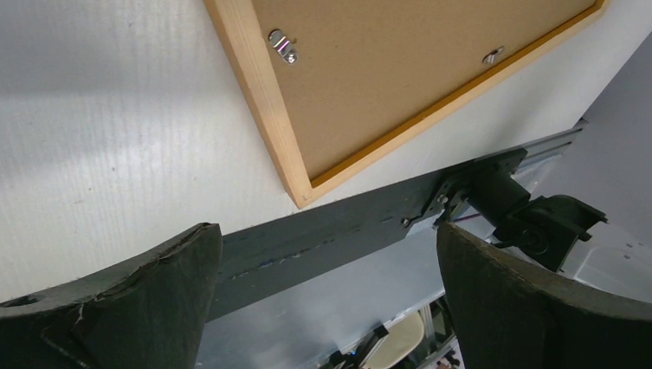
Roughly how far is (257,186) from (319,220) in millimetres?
98

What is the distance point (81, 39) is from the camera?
14.4 centimetres

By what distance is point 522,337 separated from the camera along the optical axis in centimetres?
8.1

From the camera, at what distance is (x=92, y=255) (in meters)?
0.224

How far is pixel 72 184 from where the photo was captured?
0.605ft

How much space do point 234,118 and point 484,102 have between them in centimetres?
26.5

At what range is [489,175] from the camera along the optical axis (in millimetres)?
483

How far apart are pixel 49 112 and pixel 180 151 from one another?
0.063 meters

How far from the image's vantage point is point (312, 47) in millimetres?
195

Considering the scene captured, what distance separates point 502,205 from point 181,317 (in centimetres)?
43.9

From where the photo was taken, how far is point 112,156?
186 mm

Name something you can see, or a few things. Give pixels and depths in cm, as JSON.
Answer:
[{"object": "clips", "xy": [282, 47], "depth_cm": 18.2}]

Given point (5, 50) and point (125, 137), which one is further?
point (125, 137)

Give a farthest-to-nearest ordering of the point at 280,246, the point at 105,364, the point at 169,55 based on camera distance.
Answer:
1. the point at 280,246
2. the point at 169,55
3. the point at 105,364

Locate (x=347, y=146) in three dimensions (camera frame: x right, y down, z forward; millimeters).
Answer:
(15, -28, 271)

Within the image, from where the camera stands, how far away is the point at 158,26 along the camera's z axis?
0.155m

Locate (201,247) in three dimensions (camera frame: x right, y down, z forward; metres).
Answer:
(-0.042, 0.021, 0.127)

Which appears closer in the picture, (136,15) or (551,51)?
(136,15)
